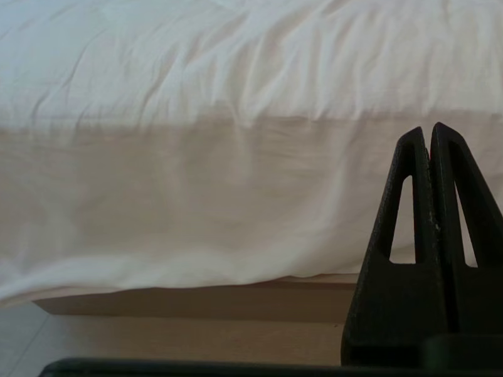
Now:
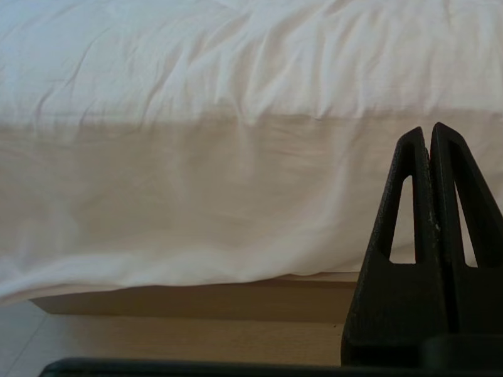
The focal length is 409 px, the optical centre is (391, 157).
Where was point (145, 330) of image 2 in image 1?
[146, 330]
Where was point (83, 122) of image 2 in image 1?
[79, 125]
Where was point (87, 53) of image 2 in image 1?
[83, 55]
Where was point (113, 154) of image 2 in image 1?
[109, 157]
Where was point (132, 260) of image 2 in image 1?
[131, 262]
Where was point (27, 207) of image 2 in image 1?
[25, 210]
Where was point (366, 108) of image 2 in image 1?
[364, 110]
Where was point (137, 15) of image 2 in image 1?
[133, 16]
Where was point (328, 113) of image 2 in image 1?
[326, 115]
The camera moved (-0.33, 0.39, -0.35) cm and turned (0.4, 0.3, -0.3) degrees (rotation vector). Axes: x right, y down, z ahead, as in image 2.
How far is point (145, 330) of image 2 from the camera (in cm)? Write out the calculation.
Same point in image 1: (146, 330)
Lens distortion: small
Corrected for the turn = (146, 330) rotated by (-0.4, -0.3, 0.3) degrees = (141, 333)
Disparity in x = 141 − 145 = -4 px, too small to triangulate
Estimated depth ≈ 79.8 cm
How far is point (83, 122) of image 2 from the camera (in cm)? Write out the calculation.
Same point in image 1: (79, 125)
Lens distortion: small
Corrected for the turn = (79, 125) rotated by (-0.4, -0.3, 0.3) degrees = (76, 126)
Disparity in x = 76 − 83 = -7 px, too small to triangulate
Estimated depth ≈ 36.3 cm
